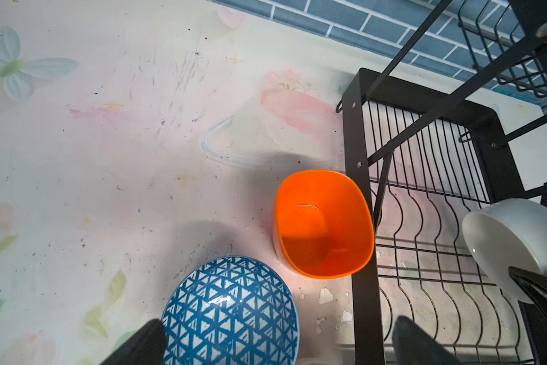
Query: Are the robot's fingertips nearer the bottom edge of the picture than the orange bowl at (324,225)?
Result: Yes.
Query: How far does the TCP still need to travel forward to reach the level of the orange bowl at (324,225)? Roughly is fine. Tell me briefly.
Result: Looks like 21 centimetres.
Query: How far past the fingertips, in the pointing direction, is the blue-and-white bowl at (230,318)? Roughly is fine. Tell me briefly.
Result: 10 centimetres along the approach axis.
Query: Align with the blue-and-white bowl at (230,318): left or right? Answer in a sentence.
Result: The answer is left.
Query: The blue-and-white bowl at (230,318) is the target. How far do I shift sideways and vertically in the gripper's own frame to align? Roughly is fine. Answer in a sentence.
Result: In the gripper frame, pointing the fingers straight at the blue-and-white bowl at (230,318) calls for a shift of 5 centimetres to the left and 13 centimetres down.
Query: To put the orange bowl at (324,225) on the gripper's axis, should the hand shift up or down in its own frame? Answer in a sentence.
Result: In gripper coordinates, pointing straight at the orange bowl at (324,225) requires the gripper to move down.
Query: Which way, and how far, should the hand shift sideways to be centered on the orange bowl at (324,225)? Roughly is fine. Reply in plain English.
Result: Roughly 7 centimetres to the right for the orange bowl at (324,225).
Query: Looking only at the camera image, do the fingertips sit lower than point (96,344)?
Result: No.
